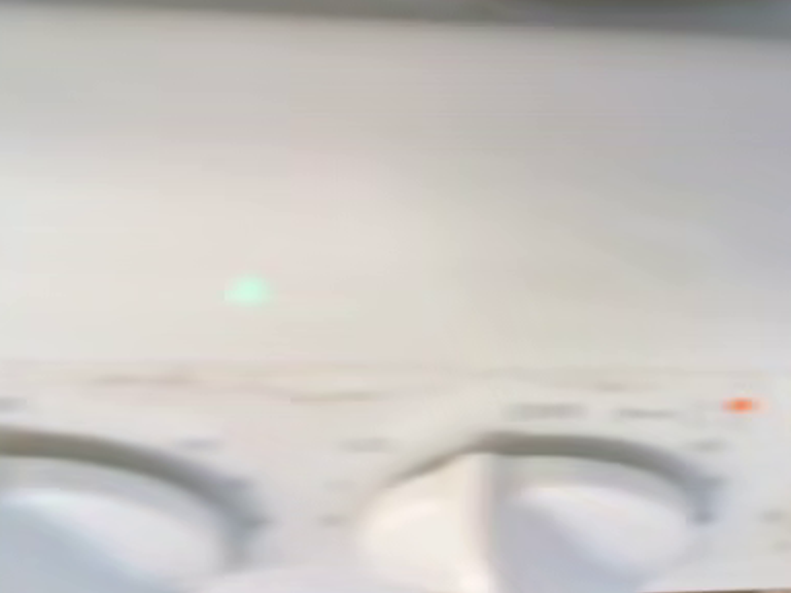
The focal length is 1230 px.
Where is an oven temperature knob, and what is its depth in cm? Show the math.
Pixel: (542, 544)
Edge pixels: (376, 567), (649, 578)
Span in the image = sqrt((649 - 376)^2 + (578 - 567)^2) = 273 px
Real span ≈ 4.1 cm
Distance from the camera = focal length * real span / span in the image = 1230 * 4.1 / 273 = 18.5 cm
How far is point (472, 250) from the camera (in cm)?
13.5
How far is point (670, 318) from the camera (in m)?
0.146
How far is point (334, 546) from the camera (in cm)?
19.6
